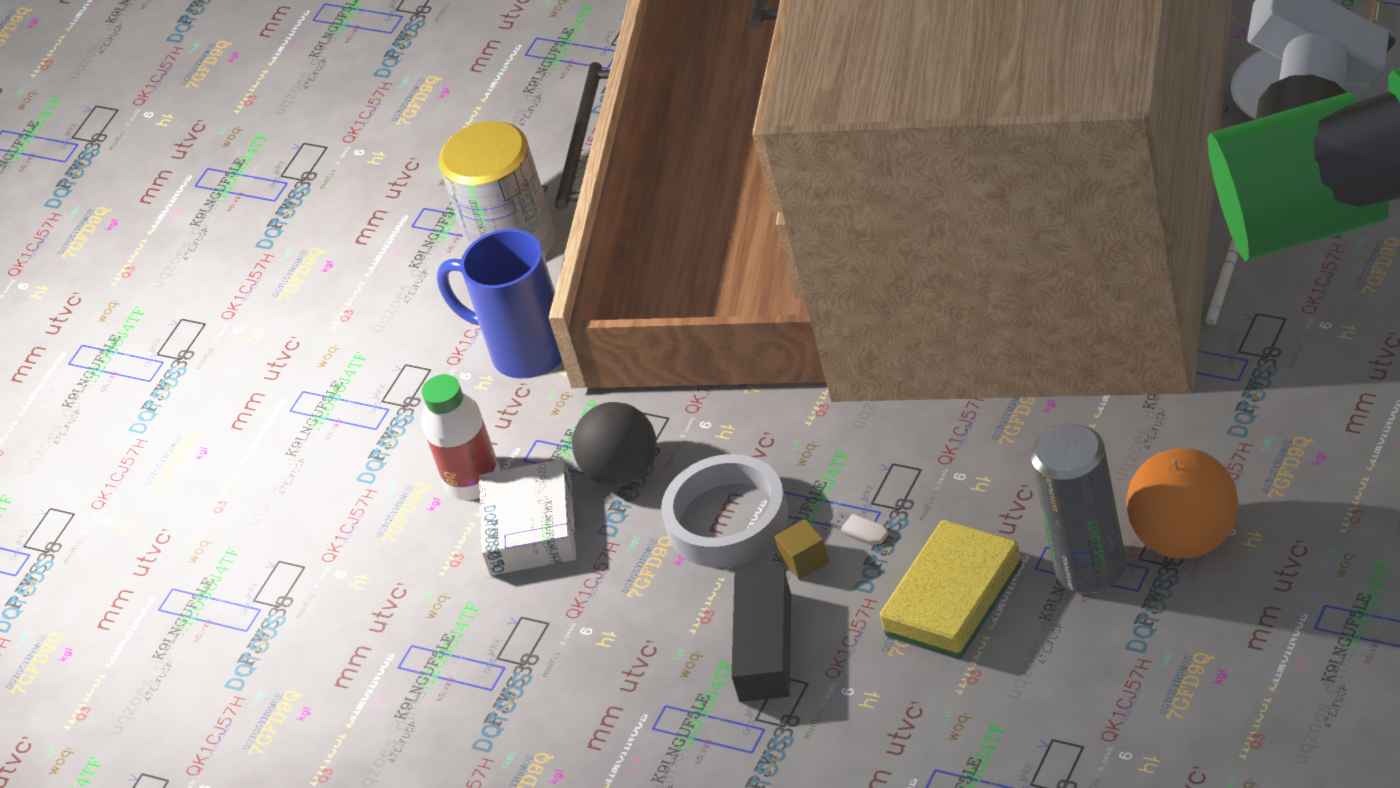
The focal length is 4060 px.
- For this image, determine the depth of the can seen at (1078, 508).
a: 9.5 feet
b: 4.6 feet
- a
- Is the box seen at (527, 517) less than 20 feet away from where the picture was taken?
a: Yes
b: No
- a
- Calculate the distance from the box seen at (527, 517) to the can seen at (1078, 508).
a: 3.5 feet
b: 2.3 feet
c: 1.0 feet
d: 1.5 feet
- d
